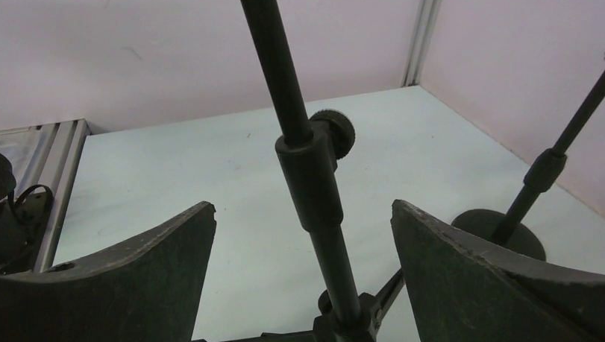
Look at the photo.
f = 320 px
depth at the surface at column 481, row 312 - 7.4 cm.
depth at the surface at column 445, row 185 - 49.2 cm.
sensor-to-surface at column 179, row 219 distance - 11.7 cm.
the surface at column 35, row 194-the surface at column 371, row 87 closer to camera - The surface at column 35, row 194.
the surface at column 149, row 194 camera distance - 45.9 cm.
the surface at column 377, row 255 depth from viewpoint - 39.0 cm.
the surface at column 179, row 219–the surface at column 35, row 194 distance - 45.9 cm.
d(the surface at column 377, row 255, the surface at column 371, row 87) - 51.0 cm.
